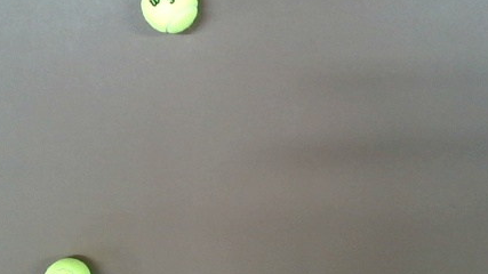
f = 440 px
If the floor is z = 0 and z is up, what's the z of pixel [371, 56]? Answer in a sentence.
Its height is 0.0 cm.
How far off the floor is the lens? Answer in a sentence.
It's 60.4 cm up.
